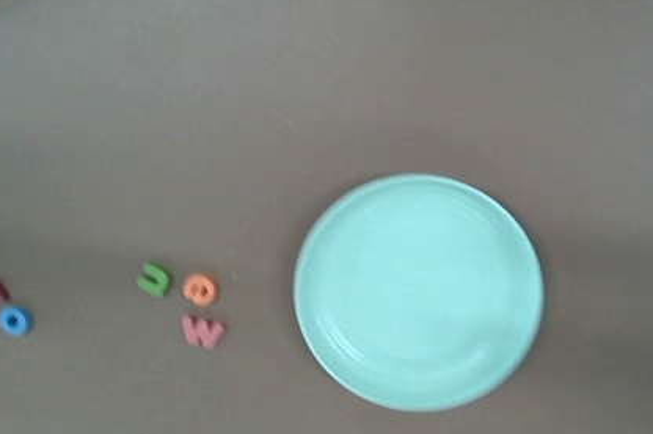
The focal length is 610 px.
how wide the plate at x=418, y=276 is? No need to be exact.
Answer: 200 mm
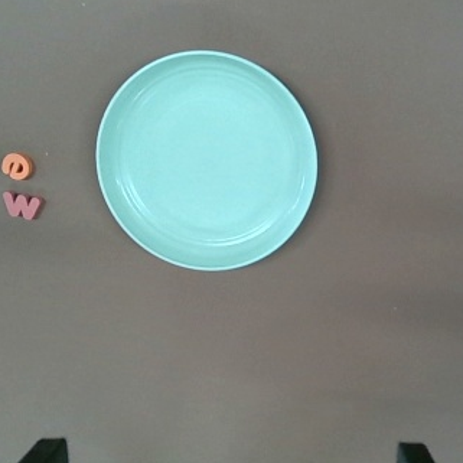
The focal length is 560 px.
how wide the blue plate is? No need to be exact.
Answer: 198 mm
